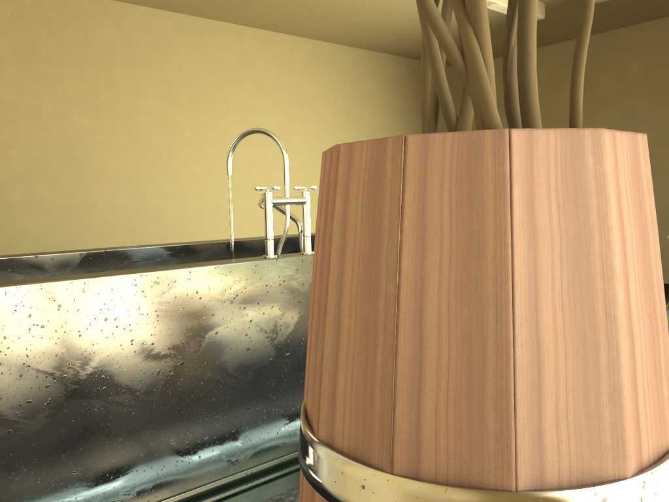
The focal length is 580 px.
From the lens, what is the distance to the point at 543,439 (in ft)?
0.83

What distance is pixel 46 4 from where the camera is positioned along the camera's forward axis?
4.55 meters

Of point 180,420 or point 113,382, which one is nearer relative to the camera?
point 113,382

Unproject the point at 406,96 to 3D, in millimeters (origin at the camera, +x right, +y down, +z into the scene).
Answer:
(884, -1800, 7158)

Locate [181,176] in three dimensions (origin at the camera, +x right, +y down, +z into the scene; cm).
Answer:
(-141, -61, 532)

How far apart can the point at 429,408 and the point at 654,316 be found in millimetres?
123

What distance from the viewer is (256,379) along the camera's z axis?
195 centimetres

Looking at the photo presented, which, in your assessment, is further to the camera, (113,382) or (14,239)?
(14,239)

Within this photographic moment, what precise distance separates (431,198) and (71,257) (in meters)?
2.51

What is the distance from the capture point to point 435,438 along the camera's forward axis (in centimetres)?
26

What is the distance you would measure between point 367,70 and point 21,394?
19.3ft

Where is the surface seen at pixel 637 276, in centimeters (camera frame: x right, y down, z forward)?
(14, 2, 28)

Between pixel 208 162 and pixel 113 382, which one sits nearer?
pixel 113 382

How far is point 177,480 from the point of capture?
1781 mm

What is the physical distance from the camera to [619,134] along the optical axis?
0.90 ft

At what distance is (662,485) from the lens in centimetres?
27

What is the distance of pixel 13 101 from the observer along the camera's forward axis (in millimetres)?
4429

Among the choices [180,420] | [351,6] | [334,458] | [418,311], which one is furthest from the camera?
[351,6]

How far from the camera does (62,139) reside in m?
4.66

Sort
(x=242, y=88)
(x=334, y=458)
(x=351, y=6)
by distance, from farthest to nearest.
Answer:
(x=242, y=88), (x=351, y=6), (x=334, y=458)

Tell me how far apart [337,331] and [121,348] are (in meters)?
1.51

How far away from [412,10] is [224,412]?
4.50 m

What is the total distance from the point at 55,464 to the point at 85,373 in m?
0.25
